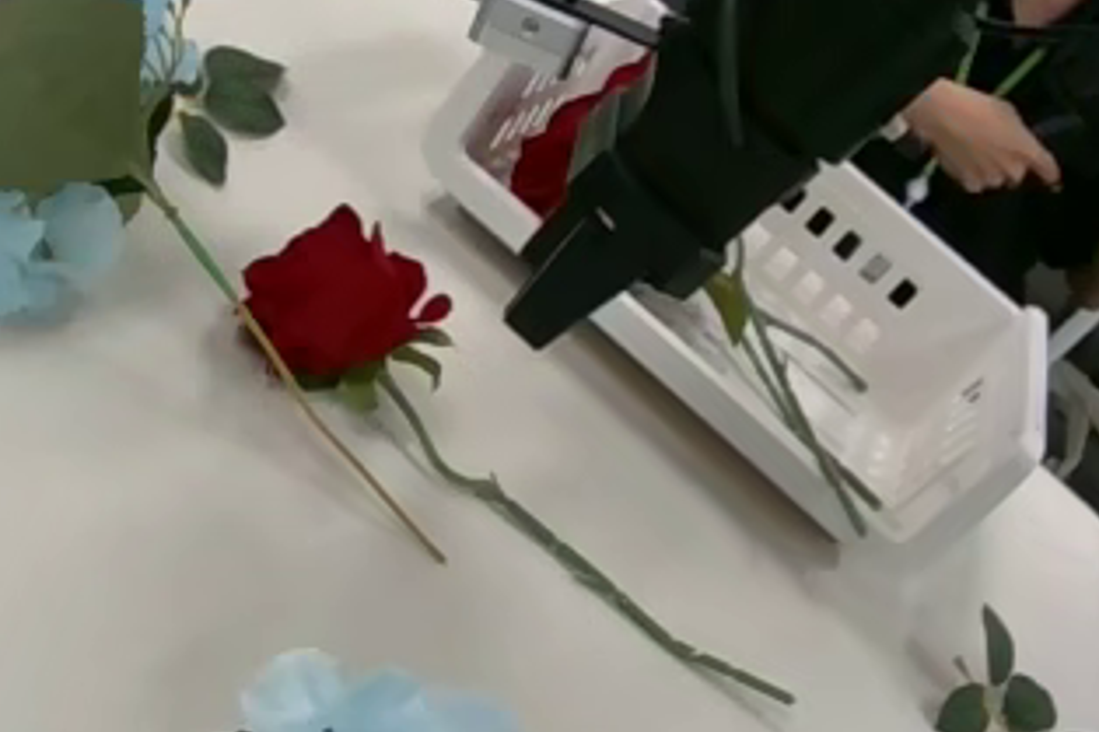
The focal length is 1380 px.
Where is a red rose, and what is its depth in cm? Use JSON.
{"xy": [334, 299], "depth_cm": 57.4}
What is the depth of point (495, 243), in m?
0.802
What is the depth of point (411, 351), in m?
0.633
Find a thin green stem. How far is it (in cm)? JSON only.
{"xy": [491, 492], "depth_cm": 61.7}
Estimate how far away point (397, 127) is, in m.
0.843
